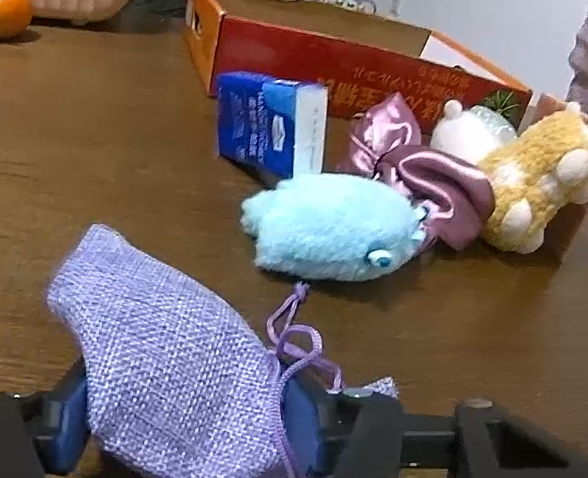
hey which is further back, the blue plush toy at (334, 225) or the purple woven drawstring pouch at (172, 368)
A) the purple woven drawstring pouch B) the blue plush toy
B
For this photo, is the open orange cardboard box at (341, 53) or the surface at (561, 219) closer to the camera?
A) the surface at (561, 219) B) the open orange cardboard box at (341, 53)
A
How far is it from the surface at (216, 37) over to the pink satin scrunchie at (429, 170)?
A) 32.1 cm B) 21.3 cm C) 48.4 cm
B
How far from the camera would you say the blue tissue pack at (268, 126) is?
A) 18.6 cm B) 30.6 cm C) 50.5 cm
B
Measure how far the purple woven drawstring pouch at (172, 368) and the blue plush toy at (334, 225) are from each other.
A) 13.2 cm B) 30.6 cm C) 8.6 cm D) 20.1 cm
A
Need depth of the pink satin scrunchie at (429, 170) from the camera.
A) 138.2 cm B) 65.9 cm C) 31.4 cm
C
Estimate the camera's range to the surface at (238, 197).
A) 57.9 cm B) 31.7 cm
B
